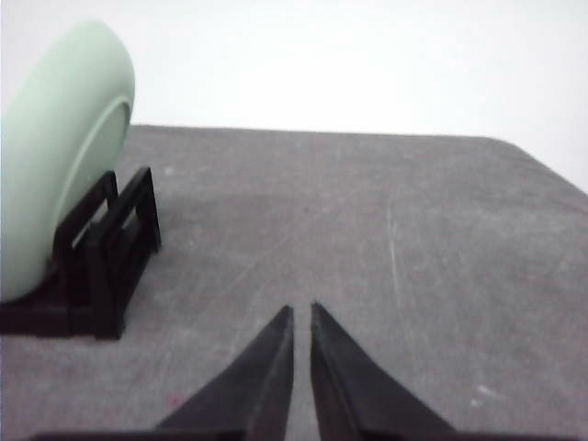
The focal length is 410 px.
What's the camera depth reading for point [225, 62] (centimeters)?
66.4 centimetres
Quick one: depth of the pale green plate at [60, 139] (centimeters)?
21.7 centimetres
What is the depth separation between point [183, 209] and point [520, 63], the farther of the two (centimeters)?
22.3 centimetres
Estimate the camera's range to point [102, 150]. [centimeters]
27.9 centimetres
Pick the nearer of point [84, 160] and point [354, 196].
point [84, 160]
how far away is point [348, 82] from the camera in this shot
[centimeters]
68.5 centimetres
